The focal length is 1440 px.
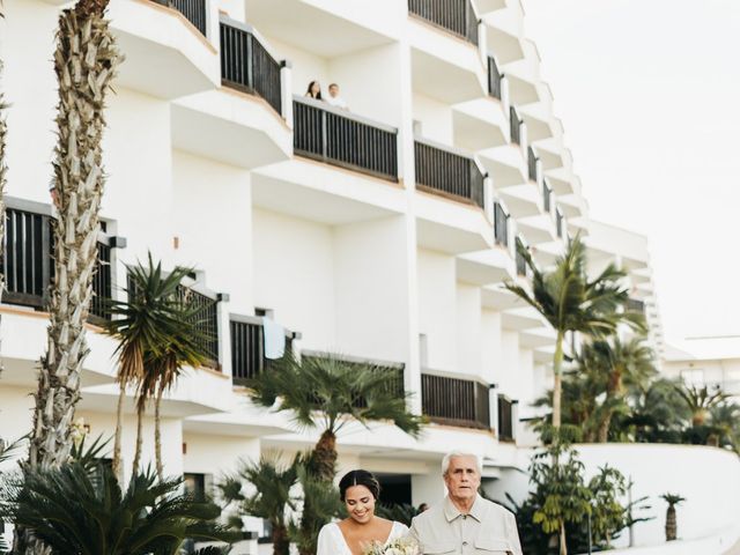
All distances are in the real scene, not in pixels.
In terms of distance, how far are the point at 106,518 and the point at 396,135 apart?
19734mm

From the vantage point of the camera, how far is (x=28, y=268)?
15570 millimetres

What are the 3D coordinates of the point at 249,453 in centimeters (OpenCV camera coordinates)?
(-220, 321, 2623)

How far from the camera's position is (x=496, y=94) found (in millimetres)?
39625

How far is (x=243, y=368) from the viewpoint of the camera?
24.4 meters

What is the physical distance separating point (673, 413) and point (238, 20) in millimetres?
28209

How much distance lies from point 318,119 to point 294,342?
16.4 ft

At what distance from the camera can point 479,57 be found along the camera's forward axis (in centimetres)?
3459

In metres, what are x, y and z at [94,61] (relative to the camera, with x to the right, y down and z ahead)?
(-2.63, -2.06, 13.75)

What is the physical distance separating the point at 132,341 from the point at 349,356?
13.2m

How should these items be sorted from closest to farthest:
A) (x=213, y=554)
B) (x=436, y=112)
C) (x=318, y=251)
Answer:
(x=213, y=554) < (x=318, y=251) < (x=436, y=112)

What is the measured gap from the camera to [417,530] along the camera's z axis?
855cm

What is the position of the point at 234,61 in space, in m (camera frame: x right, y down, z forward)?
(-2.27, -3.61, 24.12)

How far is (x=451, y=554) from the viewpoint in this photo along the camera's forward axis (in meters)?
8.39

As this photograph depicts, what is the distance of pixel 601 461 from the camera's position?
112 ft

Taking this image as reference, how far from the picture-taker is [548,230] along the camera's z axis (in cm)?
5431

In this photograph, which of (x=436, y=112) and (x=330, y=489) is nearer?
(x=330, y=489)

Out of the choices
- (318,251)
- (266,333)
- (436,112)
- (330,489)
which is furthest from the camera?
(436,112)

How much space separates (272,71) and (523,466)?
14591 mm

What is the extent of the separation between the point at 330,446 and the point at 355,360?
820cm

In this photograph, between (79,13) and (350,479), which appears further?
(79,13)

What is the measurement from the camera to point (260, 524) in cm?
2703

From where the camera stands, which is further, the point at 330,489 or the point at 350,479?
the point at 330,489
